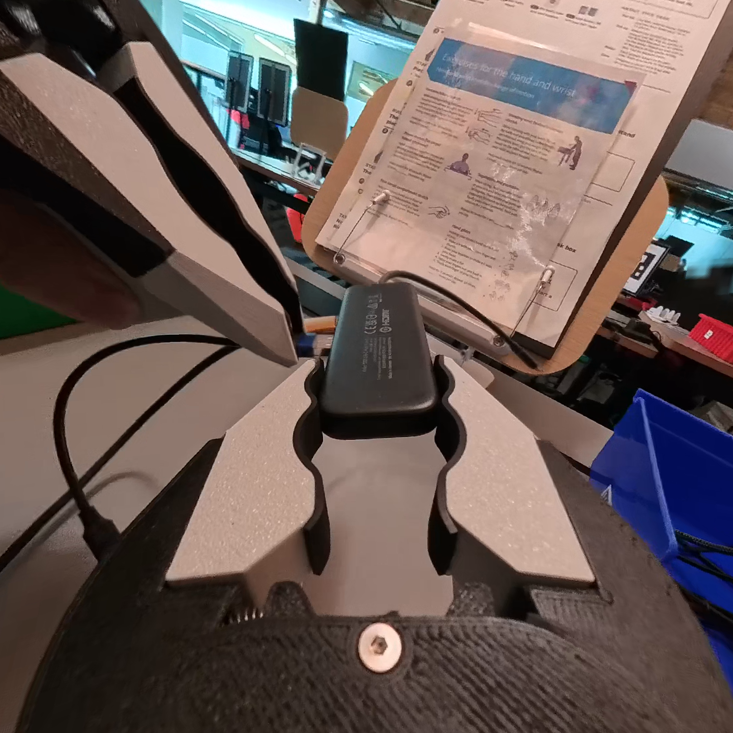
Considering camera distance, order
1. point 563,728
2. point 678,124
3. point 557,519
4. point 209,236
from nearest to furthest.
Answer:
point 563,728
point 557,519
point 209,236
point 678,124

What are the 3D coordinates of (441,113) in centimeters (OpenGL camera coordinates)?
(8.4, 27.8, -42.5)

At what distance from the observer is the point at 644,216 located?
351 millimetres

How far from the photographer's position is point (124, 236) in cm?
9.1

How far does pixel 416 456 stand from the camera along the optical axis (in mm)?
328

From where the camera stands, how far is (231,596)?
0.06 m

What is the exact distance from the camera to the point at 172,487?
0.255 feet

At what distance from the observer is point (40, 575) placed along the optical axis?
165 millimetres

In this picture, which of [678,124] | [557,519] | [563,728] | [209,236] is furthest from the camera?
[678,124]

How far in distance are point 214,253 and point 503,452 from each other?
0.322 feet

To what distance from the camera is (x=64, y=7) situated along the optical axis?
101 mm

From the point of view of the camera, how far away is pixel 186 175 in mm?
127

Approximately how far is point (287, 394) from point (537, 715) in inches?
3.47

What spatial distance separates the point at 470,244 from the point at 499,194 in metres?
0.06

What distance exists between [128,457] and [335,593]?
0.15 m

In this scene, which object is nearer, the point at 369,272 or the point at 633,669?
the point at 633,669

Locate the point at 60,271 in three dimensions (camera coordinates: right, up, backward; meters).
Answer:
(-0.085, 0.026, -0.107)

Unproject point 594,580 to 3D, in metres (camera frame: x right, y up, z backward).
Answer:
(0.039, -0.036, -0.058)

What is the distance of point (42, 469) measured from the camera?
21.0cm

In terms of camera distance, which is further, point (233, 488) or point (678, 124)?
point (678, 124)

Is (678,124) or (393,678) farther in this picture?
(678,124)

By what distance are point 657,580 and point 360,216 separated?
0.43 m

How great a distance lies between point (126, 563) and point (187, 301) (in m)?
0.07
